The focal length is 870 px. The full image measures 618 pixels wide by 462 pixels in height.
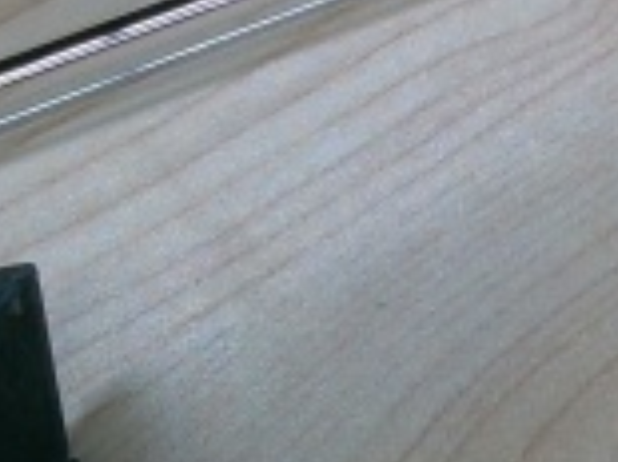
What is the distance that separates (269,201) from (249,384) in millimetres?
30

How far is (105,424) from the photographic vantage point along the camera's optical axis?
0.403ft

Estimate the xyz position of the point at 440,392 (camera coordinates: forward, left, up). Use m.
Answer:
(0.121, -0.019, -0.023)

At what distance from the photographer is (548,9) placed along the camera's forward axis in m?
0.15

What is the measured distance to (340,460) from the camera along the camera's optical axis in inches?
4.64

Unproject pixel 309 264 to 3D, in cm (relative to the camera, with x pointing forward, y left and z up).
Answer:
(13.2, 0.0, -0.5)

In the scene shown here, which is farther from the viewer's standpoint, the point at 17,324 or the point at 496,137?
the point at 496,137

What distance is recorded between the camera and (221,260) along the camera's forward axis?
0.437 feet

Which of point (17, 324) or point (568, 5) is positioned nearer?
point (17, 324)

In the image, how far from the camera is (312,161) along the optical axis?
140mm

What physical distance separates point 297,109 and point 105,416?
57 mm

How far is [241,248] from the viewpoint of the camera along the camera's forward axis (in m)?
0.13

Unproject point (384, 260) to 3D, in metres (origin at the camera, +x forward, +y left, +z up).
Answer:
(0.130, -0.012, -0.005)

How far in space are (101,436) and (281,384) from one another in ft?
0.08

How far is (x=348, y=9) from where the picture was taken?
15.1 cm

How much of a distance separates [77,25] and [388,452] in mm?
84

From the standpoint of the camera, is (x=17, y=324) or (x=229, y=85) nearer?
(x=17, y=324)

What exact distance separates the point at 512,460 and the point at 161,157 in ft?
0.23

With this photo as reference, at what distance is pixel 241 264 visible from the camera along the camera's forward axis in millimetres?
133

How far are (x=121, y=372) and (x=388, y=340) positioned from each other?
0.04 meters

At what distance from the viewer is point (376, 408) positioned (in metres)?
0.12
